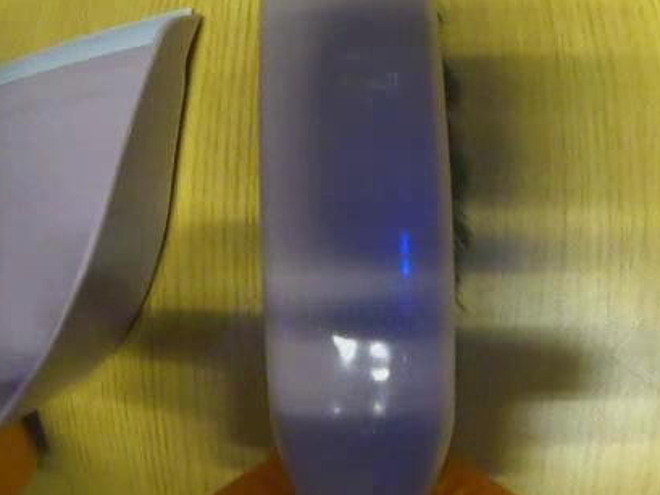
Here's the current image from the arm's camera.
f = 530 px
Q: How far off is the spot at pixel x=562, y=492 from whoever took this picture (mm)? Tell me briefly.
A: The spot at pixel x=562, y=492 appears at a camera distance of 130 mm.
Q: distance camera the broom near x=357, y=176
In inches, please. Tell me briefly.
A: The camera is separated from the broom near x=357, y=176 by 3.2 in.
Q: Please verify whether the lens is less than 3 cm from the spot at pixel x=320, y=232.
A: no
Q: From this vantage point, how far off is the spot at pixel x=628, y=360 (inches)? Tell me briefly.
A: The camera sees the spot at pixel x=628, y=360 at a depth of 4.9 in.
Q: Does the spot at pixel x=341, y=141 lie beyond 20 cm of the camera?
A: no
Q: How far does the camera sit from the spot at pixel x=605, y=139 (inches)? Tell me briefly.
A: In this image, the depth of the spot at pixel x=605, y=139 is roughly 4.9 in.
